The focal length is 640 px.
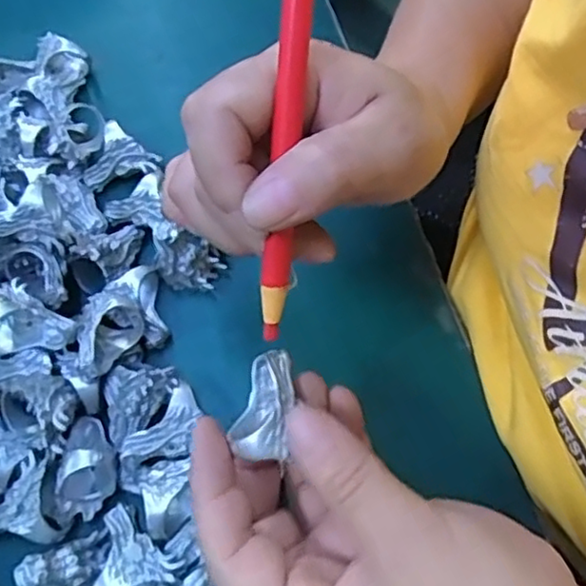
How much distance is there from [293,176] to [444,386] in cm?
15.3

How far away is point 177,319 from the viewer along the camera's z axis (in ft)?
1.072

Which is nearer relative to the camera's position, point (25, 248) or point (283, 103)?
point (283, 103)

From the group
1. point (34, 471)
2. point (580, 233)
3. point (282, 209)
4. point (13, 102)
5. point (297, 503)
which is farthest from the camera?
point (13, 102)

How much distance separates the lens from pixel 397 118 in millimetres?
197

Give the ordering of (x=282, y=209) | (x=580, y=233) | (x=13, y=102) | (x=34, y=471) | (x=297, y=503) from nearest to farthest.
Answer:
(x=282, y=209) < (x=580, y=233) < (x=297, y=503) < (x=34, y=471) < (x=13, y=102)

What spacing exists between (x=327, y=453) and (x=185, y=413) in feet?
0.304

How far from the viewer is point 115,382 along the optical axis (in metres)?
0.289

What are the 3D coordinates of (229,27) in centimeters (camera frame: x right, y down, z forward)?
(-4.1, -17.0, 39.7)

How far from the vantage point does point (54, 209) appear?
12.40 inches

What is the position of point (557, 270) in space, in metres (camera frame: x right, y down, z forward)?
(0.092, -0.008, 0.220)

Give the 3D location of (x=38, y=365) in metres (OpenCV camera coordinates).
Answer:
(-0.109, 0.030, 0.292)

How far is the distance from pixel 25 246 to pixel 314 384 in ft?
0.527

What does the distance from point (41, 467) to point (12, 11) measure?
0.288m

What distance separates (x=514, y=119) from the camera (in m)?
0.228

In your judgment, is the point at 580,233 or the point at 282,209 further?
the point at 580,233

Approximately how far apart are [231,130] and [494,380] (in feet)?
0.587

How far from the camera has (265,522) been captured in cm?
23.3

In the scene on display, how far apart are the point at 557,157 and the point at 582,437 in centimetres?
9.3

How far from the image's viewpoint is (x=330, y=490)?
204mm

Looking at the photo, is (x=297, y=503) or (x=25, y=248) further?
(x=25, y=248)

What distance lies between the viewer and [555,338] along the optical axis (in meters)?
0.222

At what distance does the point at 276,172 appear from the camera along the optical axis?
18.7 cm
